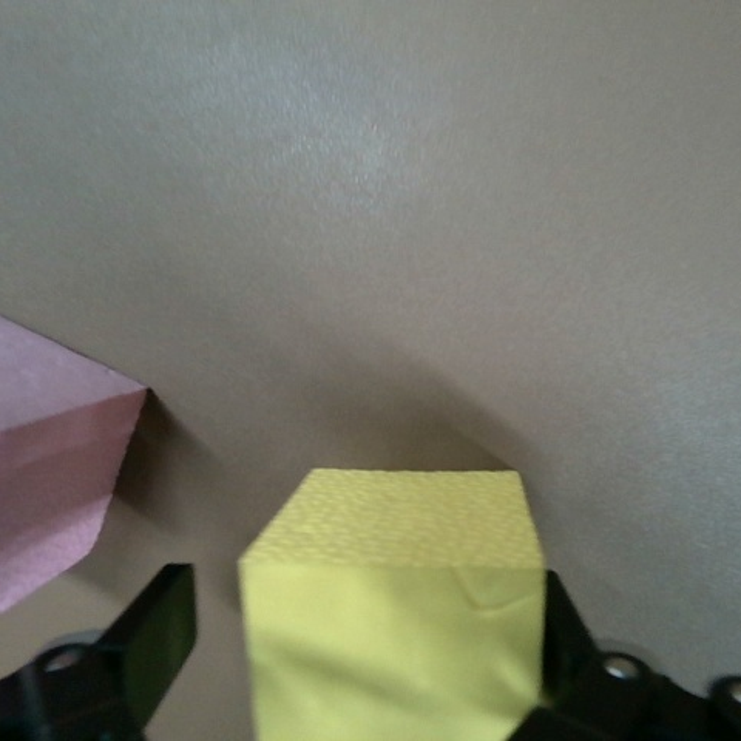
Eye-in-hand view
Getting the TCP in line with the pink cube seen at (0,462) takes 7.5 cm to the left and 4.7 cm up.
